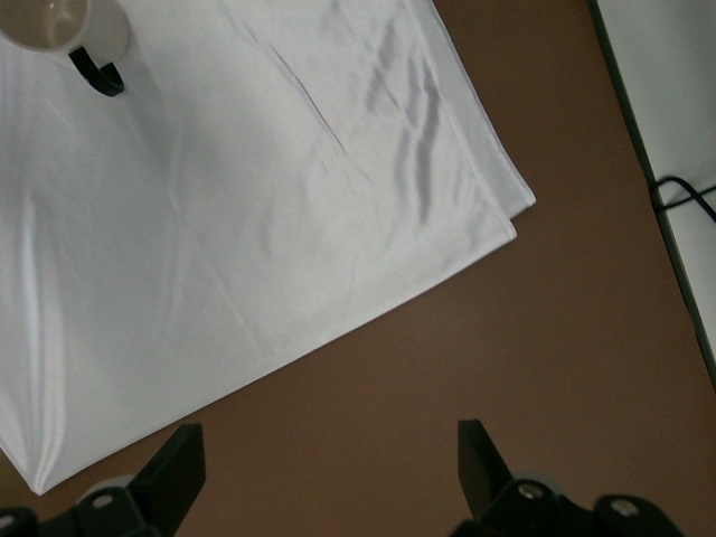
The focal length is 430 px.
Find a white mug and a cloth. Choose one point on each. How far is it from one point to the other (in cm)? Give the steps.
White mug: pixel (83, 34), depth ≈ 38.2 cm
Cloth: pixel (297, 165), depth ≈ 49.6 cm
Offset across the image ≈ 19.6 cm
Depth offset = 49.6 - 38.2 = 11.4 cm
Total distance = sqrt(offset across the image^2 + depth offset^2) = sqrt(19.6^2 + 11.4^2) = 22.7 cm
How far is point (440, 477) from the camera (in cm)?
58.3
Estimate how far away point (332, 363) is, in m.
0.543
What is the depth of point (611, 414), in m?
0.585
